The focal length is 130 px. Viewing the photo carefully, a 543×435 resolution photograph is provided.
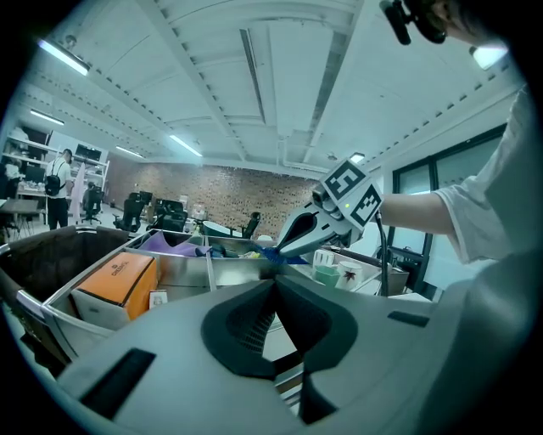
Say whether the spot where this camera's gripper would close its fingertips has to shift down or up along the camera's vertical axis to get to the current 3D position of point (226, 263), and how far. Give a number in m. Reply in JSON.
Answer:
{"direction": "down", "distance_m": 0.071}

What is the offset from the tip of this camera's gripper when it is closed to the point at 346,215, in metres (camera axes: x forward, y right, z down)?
(0.039, 0.086, -0.054)

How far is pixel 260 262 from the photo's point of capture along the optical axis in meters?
0.352

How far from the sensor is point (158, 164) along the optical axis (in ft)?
11.364

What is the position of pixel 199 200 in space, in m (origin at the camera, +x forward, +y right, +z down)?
(3.512, -2.170, -0.462)

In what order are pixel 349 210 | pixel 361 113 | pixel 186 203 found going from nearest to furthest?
pixel 349 210 < pixel 361 113 < pixel 186 203

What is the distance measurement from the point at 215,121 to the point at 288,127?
1371mm

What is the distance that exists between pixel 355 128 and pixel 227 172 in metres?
3.322

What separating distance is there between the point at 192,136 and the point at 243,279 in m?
3.864

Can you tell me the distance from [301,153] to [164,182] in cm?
440.7

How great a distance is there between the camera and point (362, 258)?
64.7cm

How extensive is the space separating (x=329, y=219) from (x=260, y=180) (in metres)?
3.555

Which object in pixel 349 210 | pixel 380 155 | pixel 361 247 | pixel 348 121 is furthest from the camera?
pixel 361 247

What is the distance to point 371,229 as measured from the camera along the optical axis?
8.233 ft

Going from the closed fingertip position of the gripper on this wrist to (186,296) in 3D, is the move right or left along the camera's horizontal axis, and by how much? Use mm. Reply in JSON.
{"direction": "left", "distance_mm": 196}

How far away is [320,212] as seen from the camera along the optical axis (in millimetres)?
210

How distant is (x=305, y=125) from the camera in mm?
1630

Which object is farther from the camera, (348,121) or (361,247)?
(361,247)

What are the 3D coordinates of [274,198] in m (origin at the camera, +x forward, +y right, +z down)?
(3.561, 0.056, -0.482)

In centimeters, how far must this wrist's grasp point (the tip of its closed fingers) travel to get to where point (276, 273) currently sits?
29.8

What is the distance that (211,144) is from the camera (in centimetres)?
316.5

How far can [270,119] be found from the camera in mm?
1730

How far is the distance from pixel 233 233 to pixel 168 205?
1.296m

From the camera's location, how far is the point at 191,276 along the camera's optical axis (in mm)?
261

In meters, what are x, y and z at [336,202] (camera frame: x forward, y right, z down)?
(0.165, 0.088, -0.018)

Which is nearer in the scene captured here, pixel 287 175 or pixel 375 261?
pixel 375 261

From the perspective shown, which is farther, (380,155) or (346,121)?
(380,155)
